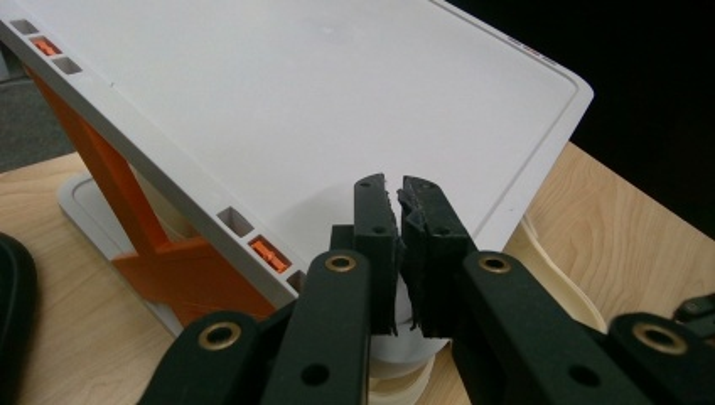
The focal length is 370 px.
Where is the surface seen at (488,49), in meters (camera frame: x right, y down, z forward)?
(0.081, -0.095, 0.226)

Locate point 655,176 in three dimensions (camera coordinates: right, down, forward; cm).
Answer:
(63.6, -5.7, 77.6)

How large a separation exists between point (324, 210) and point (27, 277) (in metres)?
0.228

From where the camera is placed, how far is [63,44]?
12.6cm

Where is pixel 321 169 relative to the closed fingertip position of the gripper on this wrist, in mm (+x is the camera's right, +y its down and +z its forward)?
(-21, -12, 4)

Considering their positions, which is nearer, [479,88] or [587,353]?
[587,353]

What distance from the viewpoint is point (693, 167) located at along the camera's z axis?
715mm

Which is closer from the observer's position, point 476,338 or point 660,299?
point 476,338

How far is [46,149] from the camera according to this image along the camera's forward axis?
3.434 feet

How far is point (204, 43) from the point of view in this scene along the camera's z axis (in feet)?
0.500

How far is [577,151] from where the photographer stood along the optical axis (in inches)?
20.68

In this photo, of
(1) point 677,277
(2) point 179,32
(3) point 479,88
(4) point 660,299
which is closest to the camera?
(2) point 179,32

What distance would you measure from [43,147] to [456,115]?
4.270 ft

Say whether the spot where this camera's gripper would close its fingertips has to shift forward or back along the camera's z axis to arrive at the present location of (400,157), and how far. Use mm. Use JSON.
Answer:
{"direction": "forward", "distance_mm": 24}

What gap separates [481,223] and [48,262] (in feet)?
0.914

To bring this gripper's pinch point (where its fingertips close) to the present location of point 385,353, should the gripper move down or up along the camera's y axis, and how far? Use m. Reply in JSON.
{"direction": "down", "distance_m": 0.030}

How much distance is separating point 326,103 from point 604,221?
42.5cm

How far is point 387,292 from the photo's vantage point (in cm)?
7.5

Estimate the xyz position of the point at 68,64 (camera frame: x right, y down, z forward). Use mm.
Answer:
(-98, -47, 123)

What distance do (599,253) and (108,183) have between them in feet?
1.455

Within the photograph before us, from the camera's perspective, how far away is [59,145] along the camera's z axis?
1.063 meters

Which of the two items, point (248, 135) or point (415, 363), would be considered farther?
point (248, 135)

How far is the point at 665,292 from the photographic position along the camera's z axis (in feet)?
1.255

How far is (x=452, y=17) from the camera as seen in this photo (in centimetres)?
24.6

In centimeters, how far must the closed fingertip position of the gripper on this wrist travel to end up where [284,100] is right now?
6.4

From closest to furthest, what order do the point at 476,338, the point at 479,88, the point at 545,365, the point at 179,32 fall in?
the point at 545,365
the point at 476,338
the point at 179,32
the point at 479,88

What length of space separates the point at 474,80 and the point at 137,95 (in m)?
0.157
